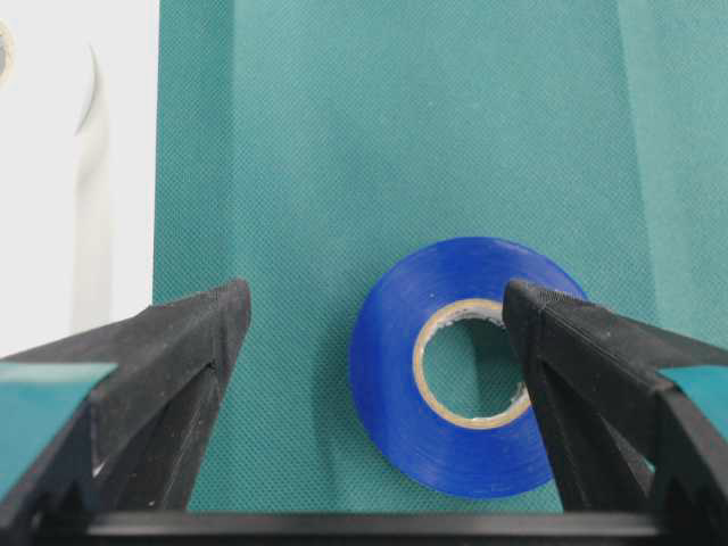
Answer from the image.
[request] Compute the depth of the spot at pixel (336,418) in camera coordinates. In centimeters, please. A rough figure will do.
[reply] 22cm
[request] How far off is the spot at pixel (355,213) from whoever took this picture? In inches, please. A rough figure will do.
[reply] 9in
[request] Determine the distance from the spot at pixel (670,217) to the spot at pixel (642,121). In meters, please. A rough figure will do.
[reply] 0.03m
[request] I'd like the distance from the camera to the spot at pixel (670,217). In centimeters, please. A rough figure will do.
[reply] 23cm
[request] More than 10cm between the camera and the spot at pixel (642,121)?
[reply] Yes
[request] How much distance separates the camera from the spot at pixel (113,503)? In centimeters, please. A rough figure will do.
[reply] 12cm
